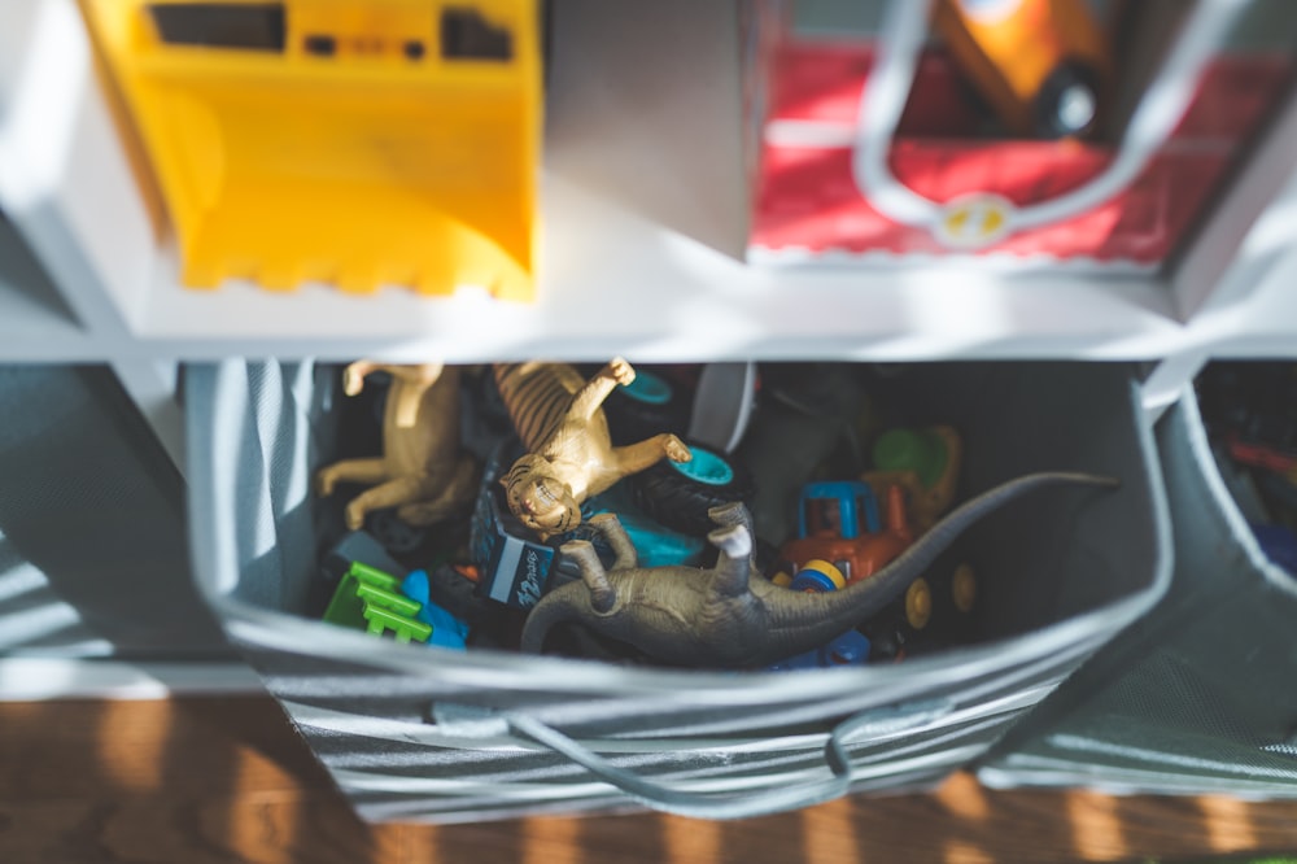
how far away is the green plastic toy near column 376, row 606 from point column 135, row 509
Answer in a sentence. Between point column 135, row 509 and the green plastic toy near column 376, row 606, the distance is 99 mm.
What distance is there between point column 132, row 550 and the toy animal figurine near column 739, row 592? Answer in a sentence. The straight-line distance between point column 132, row 550 and the toy animal figurine near column 739, row 592 is 242 mm.
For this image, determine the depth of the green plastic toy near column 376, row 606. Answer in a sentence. Measured from the camera, the green plastic toy near column 376, row 606 is 626 mm away.
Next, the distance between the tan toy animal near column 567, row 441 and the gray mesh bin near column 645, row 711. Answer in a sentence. Going straight from the tan toy animal near column 567, row 441 to the gray mesh bin near column 645, row 711 covers 115 mm.
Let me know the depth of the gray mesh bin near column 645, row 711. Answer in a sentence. The gray mesh bin near column 645, row 711 is at a depth of 545 mm.
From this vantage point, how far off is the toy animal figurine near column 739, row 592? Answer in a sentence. Looking through the camera, the toy animal figurine near column 739, row 592 is about 590 mm away.
